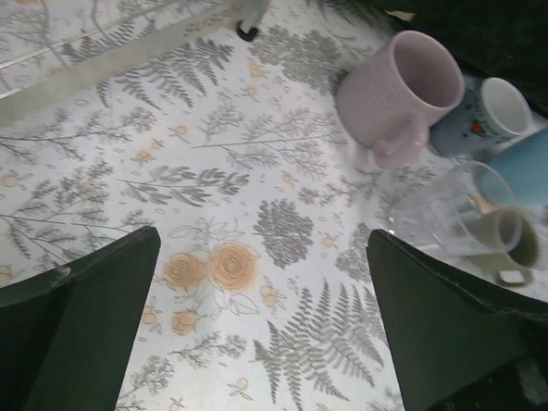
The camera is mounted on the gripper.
Prompt: Copying the photo's arrangement of the lilac-pink mug at (x=393, y=100) and the light blue mug at (x=529, y=165) onto a shelf, which side would the light blue mug at (x=529, y=165) occupy, right or left?
(A) left
(B) right
Response: (B) right

Prompt: The light blue mug at (x=529, y=165) should sit in the middle of the final image. Adding canvas is not allowed, only trimming: which side, right or left?
(A) right
(B) left
Response: (B) left

